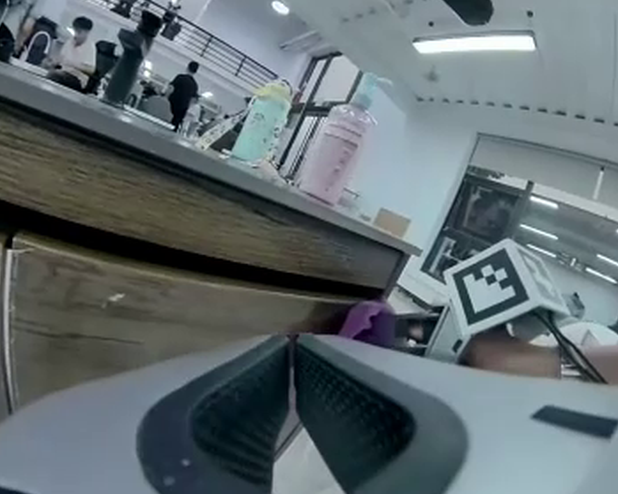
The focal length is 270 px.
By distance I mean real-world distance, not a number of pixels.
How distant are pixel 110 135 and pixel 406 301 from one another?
3.830m

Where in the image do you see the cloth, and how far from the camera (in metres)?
(363, 321), 0.309 metres

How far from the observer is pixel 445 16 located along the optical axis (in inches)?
73.60

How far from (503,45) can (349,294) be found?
2.598 metres

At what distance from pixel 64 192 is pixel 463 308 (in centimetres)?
29.3

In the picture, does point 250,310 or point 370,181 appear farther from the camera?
point 370,181

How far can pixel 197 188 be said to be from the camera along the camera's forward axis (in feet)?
0.508

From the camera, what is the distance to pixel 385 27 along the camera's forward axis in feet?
7.928

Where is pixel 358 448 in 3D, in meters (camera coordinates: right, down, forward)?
(0.017, 0.067, 0.080)

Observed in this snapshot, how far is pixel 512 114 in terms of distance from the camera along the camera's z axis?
9.728 feet

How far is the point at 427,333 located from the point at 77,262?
292mm

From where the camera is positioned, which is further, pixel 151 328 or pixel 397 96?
pixel 397 96

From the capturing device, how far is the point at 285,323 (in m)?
0.266

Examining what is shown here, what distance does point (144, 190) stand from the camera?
0.447ft

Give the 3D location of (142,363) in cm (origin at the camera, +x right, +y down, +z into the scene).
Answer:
(-13.5, 10.2, 19.4)

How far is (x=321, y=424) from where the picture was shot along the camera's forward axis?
98 mm

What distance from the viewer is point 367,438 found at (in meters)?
0.076

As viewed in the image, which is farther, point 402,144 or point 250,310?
point 402,144
